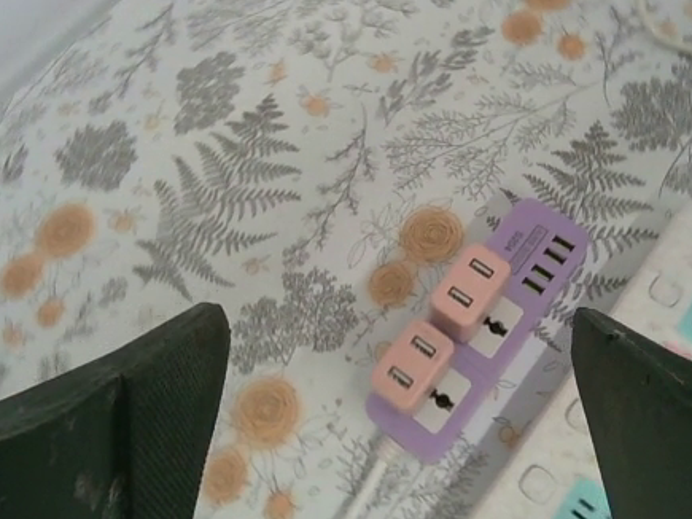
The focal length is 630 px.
The side offset from the fingertips to the plugs @ (x=415, y=363) works out to 0.009m to the right.
Horizontally, the purple strip @ (x=546, y=255) is offset from the gripper to the right.
Ignoring sideways offset, the plugs @ (x=415, y=363) are ahead of the fingertips along the gripper's pointing direction by 0.063m.
The estimated depth of the purple strip @ (x=546, y=255) from the camera is 0.357m.
